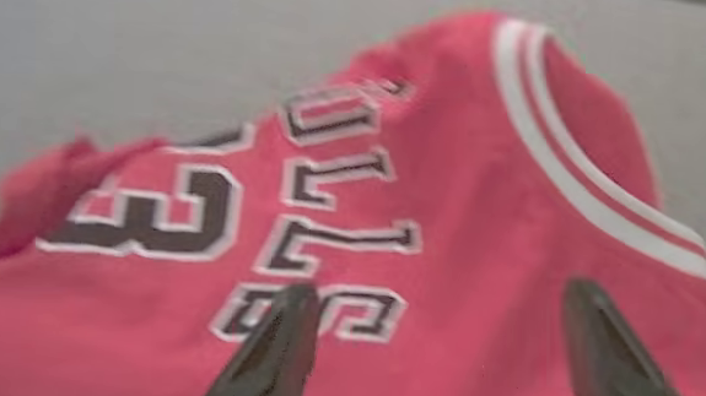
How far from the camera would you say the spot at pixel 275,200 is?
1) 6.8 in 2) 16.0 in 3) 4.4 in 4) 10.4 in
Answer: 4) 10.4 in
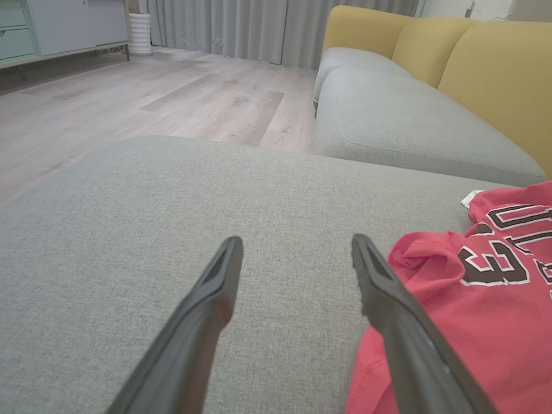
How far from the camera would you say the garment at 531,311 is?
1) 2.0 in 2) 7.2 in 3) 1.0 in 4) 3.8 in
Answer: 2) 7.2 in
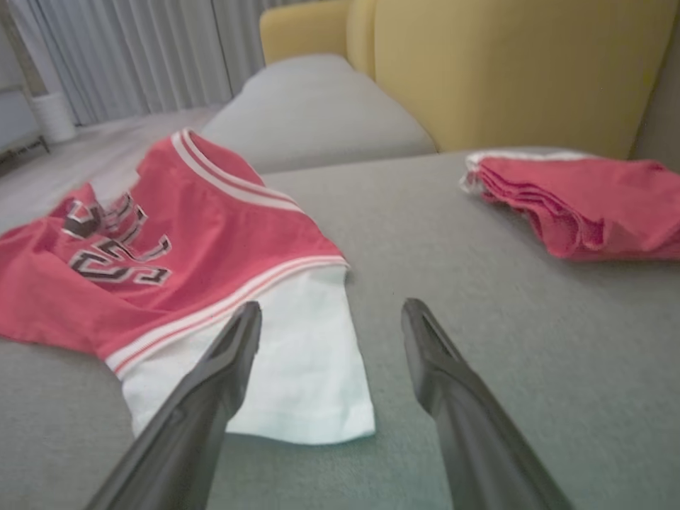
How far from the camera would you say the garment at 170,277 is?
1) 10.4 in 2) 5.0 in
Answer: 1) 10.4 in
